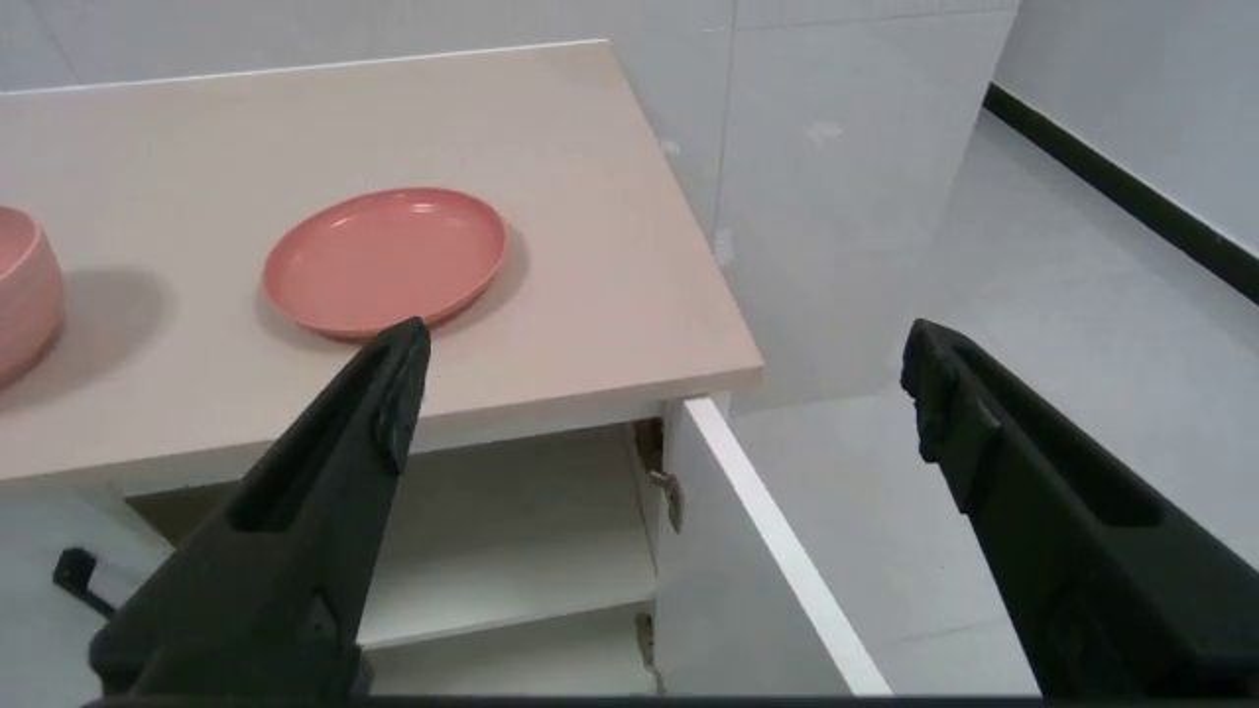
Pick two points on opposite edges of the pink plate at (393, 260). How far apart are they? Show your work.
Physical span ≈ 16.4 cm
Edges: (265, 283), (505, 241)
Apparent span = √((505 − 265)² + (283 − 241)²) = 244 px
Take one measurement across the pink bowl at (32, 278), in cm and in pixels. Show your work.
Physical span ≈ 9.0 cm
Edges: (32, 219), (32, 364)
Apparent span = 364 − 219 = 145 px
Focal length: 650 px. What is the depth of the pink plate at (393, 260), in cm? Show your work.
Depth = focal length × physical span ÷ apparent span = 650 × 16.4 ÷ 244 = 43.7 cm
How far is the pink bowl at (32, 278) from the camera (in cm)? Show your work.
Depth = focal length × physical span ÷ apparent span = 650 × 9.0 ÷ 145 = 40.3 cm
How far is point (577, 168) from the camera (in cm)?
55.3
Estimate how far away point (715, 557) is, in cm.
42.3
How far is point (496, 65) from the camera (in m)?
0.712
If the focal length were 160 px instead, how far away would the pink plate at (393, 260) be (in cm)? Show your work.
Depth = focal length × physical span ÷ apparent span = 160 × 16.4 ÷ 244 = 10.8 cm
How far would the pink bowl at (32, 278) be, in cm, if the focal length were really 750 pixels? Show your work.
Depth = focal length × physical span ÷ apparent span = 750 × 9.0 ÷ 145 = 46.6 cm
